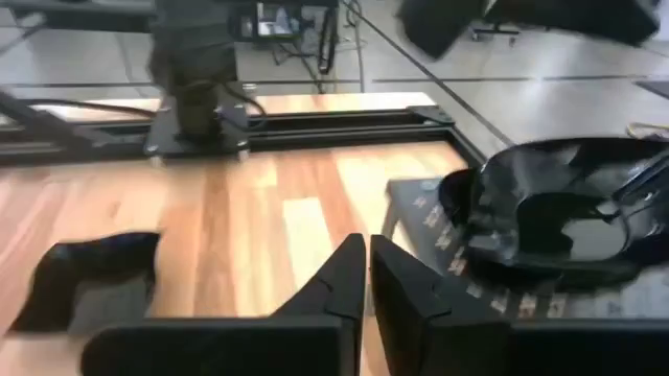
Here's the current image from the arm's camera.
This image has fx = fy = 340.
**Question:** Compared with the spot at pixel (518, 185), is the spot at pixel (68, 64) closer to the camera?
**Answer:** no

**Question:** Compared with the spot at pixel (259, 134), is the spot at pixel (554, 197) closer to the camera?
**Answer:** yes

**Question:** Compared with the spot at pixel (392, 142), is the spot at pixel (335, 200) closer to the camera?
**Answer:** yes

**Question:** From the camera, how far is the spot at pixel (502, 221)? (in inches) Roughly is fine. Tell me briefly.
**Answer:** 7 inches from the camera.

